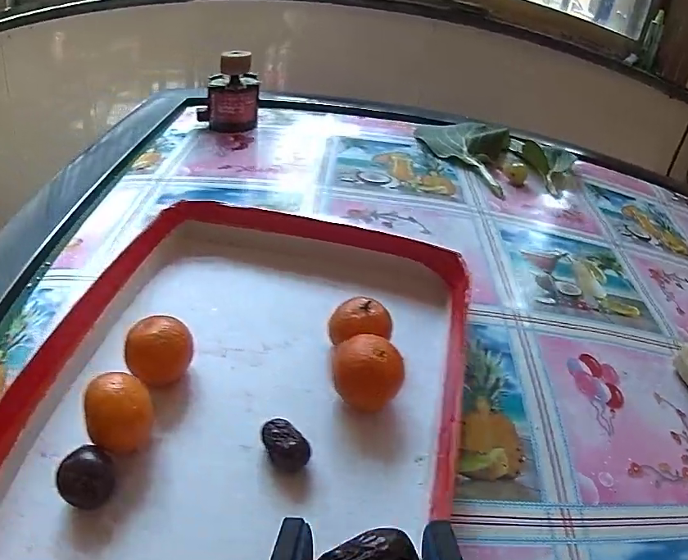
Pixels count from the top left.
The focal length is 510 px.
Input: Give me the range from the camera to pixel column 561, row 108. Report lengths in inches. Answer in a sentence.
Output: The distance from the camera to pixel column 561, row 108 is 48.0 inches.
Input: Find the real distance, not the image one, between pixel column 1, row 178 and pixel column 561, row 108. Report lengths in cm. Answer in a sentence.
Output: The distance of pixel column 1, row 178 from pixel column 561, row 108 is about 160.7 centimeters.
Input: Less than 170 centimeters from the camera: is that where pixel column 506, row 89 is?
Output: Yes.
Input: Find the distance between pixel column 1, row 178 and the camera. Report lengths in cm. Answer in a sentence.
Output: In camera coordinates, pixel column 1, row 178 has a depth of 128.6 centimeters.
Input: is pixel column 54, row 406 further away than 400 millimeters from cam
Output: No.
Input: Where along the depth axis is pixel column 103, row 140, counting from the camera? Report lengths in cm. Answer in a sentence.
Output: Seen from the camera, pixel column 103, row 140 lies at a depth of 48.1 centimeters.
